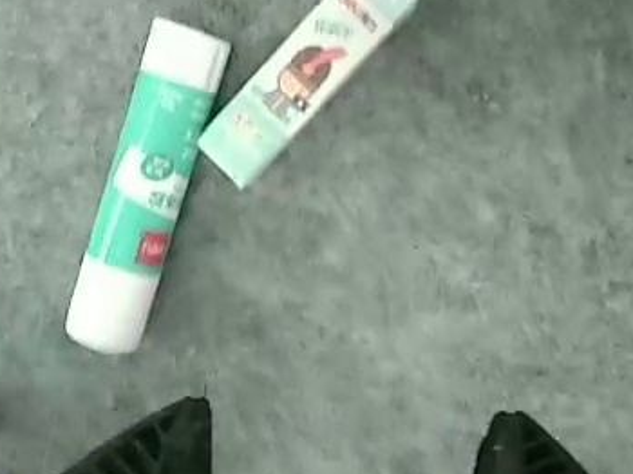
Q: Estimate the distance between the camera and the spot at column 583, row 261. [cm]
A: 20.9 cm
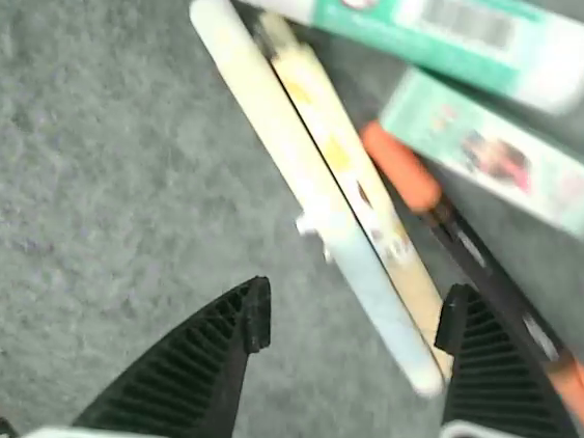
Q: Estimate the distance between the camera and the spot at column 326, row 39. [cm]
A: 12.2 cm
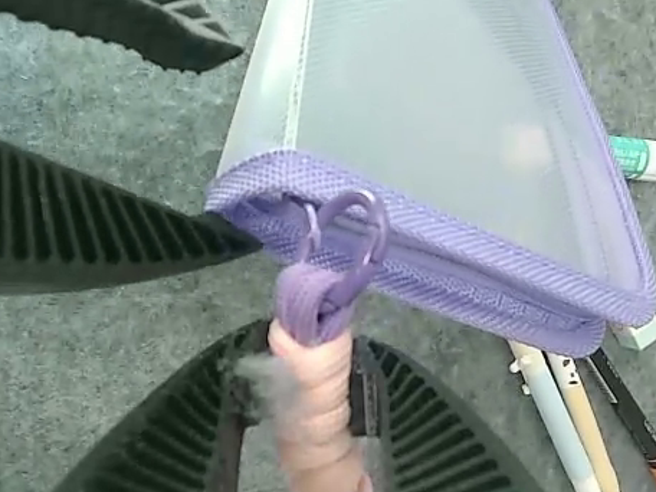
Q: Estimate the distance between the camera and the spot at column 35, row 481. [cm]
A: 25.9 cm
